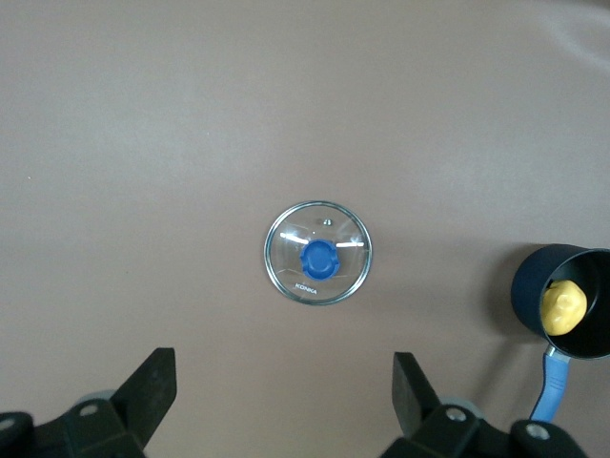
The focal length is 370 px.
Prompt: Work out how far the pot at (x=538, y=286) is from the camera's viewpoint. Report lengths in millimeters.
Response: 550 mm

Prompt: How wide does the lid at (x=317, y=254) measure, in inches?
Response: 6.8 in

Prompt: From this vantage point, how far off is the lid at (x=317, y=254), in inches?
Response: 21.3 in

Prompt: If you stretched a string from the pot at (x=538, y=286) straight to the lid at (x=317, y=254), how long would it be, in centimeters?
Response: 33.6 cm

